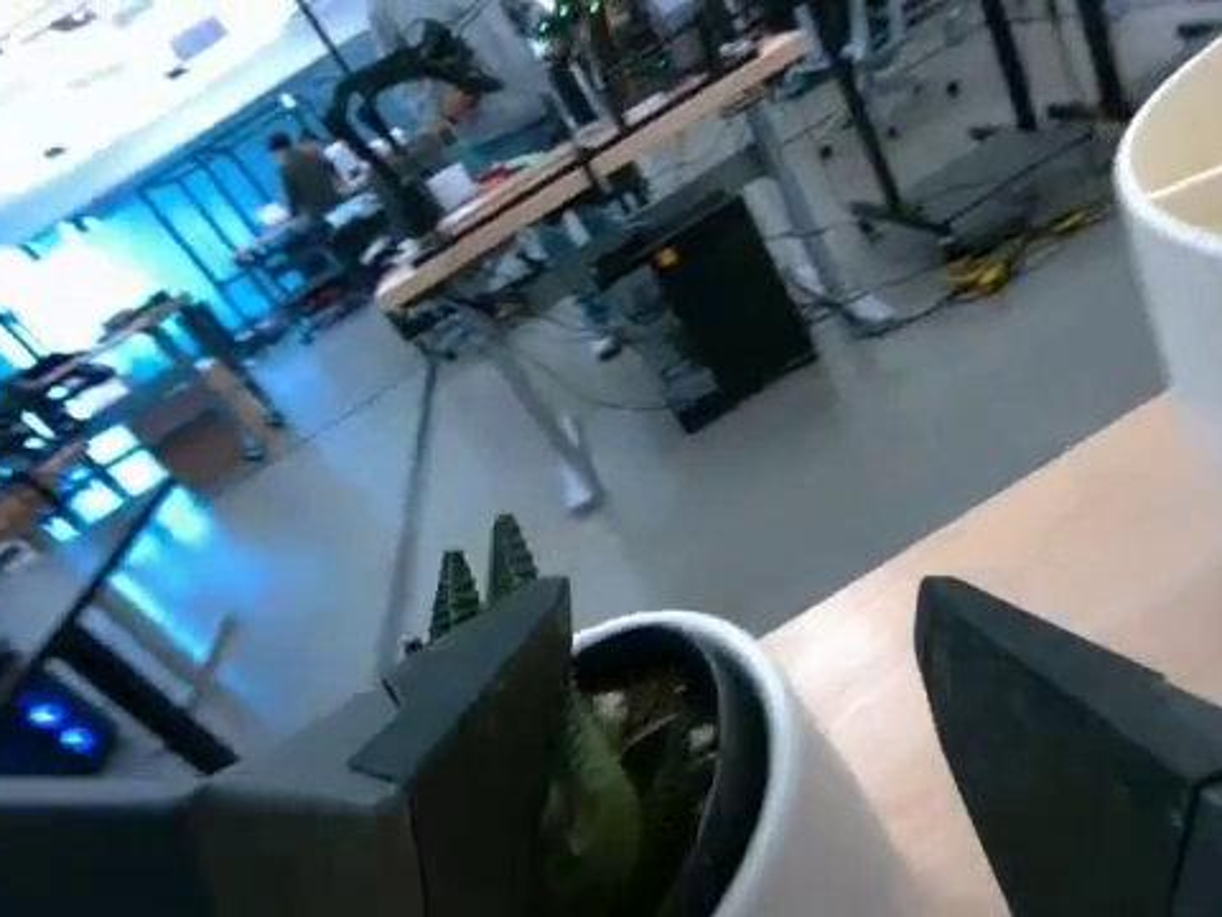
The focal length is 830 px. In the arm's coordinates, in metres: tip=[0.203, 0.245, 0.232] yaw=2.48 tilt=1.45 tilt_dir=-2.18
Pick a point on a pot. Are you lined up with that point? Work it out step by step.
Pot: at (823, 867)
Where the gripper would land if lowered vertically: (793, 701)
Offset right in the picture: about -0.002 m
Offset up in the picture: about -0.018 m
Picture right, in the arm's axes = (cos(yaw), sin(yaw)) = (cos(2.48), sin(2.48)) = (-0.789, 0.614)
Picture up, in the arm's axes = (-sin(yaw), cos(yaw)) = (-0.614, -0.789)
Move = offset right * picture right + offset up * picture up = -0.002 * (-0.789, 0.614) + (-0.018) * (-0.614, -0.789) = (0.013, 0.013) m
Target = tip + move = (0.203, 0.245) + (0.013, 0.013) = (0.216, 0.258) m
Distance to move = sqrt(0.013^2 + 0.013^2) = 0.018 m
Lined up (within 0.02 m)? 0.018 < 0.02, so yes
